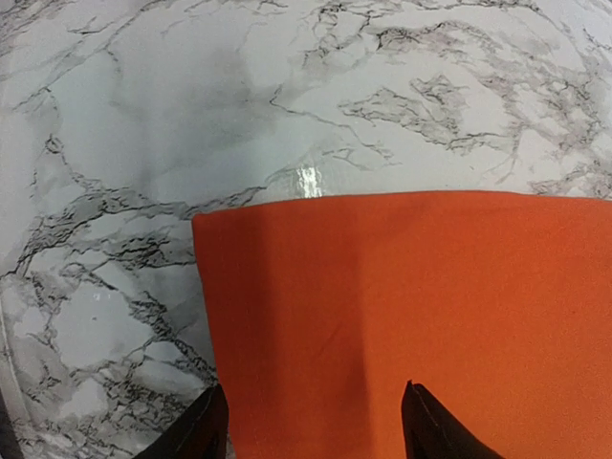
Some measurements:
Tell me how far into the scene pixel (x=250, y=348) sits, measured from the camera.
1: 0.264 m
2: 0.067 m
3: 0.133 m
3
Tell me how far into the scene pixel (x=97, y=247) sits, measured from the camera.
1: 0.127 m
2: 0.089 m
1
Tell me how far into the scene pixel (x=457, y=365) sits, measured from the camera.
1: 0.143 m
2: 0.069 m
1
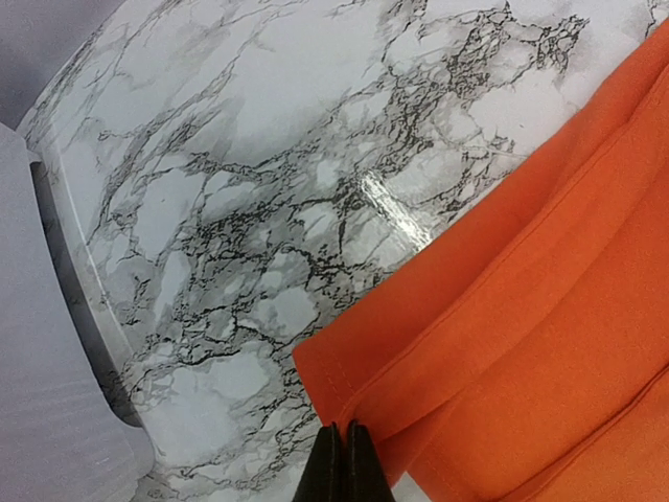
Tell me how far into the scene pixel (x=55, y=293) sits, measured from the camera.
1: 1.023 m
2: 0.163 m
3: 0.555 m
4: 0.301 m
2
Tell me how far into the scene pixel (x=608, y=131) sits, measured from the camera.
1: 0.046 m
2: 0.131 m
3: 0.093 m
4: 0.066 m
2
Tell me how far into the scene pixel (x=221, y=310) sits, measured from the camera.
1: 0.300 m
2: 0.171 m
2
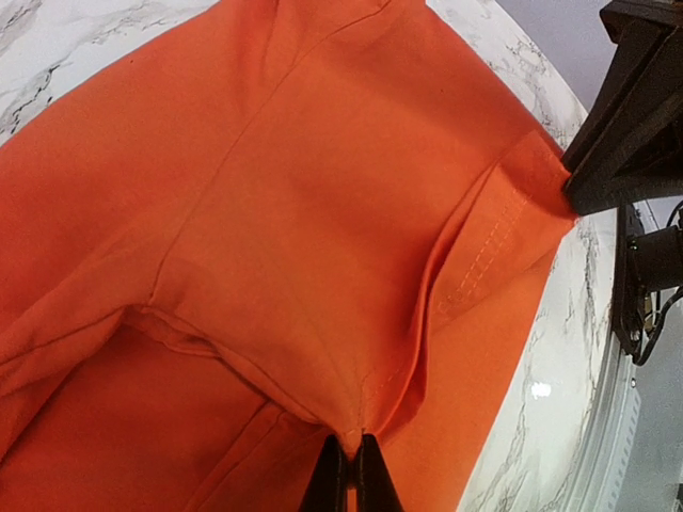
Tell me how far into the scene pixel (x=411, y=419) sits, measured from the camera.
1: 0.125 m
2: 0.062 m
1
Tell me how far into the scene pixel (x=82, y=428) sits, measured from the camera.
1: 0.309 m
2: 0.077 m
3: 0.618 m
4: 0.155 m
2
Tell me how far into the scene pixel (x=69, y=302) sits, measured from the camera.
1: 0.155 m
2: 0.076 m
2
